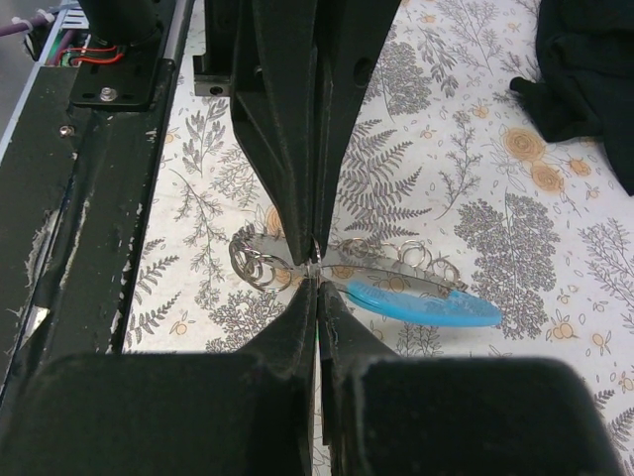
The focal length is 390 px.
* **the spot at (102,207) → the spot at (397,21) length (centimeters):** 36
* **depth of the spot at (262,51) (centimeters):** 12
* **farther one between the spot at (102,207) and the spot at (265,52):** spot at (102,207)
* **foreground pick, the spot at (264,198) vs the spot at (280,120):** spot at (280,120)
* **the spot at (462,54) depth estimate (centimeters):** 42
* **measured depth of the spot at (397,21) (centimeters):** 43
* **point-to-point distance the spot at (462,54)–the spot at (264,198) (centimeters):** 28
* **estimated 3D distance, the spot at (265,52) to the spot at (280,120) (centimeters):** 2
